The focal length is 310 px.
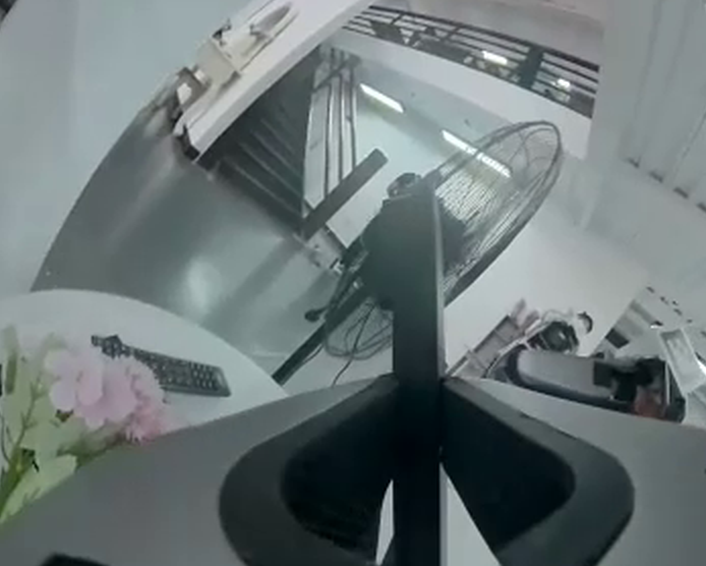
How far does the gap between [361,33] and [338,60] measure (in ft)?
2.122

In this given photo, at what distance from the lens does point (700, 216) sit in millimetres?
1432

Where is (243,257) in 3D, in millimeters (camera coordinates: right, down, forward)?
(-935, -197, 2616)

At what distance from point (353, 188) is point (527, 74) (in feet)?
8.326

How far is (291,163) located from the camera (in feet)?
10.933

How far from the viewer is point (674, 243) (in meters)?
1.883

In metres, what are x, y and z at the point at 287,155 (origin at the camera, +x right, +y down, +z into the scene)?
(-0.769, -1.399, 3.280)

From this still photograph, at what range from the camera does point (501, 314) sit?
10.129 feet

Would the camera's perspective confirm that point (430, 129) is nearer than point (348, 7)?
No

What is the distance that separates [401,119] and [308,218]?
2.195 metres

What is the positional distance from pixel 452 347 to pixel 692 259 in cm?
260.5

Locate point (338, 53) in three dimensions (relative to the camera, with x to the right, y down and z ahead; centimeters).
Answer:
(-36.5, -360.8, 410.4)

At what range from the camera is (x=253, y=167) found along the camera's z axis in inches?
110.89

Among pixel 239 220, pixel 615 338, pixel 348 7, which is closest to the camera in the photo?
pixel 348 7

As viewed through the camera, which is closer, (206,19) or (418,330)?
(418,330)

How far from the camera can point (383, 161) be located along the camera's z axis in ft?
10.211

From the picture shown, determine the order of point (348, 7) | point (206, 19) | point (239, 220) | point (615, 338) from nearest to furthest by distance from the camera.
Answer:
point (206, 19) < point (348, 7) < point (239, 220) < point (615, 338)

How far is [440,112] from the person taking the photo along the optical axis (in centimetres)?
370.2

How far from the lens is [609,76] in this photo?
1179 mm

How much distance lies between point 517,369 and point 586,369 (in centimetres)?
6.0

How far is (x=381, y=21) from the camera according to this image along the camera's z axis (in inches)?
163.94

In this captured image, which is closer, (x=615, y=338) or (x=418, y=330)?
(x=418, y=330)

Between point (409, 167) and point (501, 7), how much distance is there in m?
4.117
